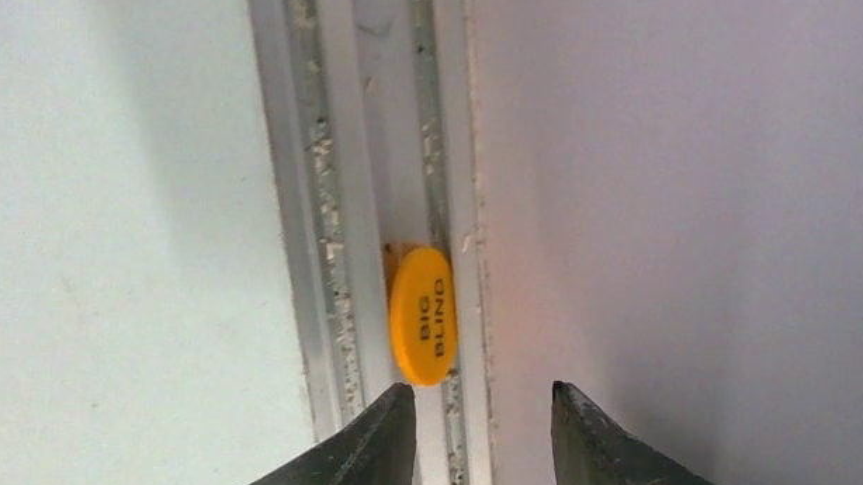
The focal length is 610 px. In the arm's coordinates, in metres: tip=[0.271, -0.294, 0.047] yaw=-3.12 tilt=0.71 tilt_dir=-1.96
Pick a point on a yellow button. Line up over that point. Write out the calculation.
Yellow button: at (423, 325)
Spot straight below the gripper: (424, 334)
Error right in the picture: about 0.001 m
Error up in the picture: about 0.003 m
Picture right, in the arm's axes = (cos(yaw), sin(yaw)) = (cos(-3.12), sin(-3.12)) = (-1.000, -0.022)
Picture up, in the arm's axes = (-sin(yaw), cos(yaw)) = (0.022, -1.000)
Move = error right * picture right + error up * picture up = 0.001 * (-1.000, -0.022) + 0.003 * (0.022, -1.000) = (-0.001, -0.003) m
New position = tip + move = (0.271, -0.294) + (-0.001, -0.003) = (0.270, -0.297) m
Length of the move = sqrt((-0.001)^2 + (-0.003)^2) = 0.003 m
Lined up to begin with (within 0.02 m)? 0.003 < 0.02, so yes
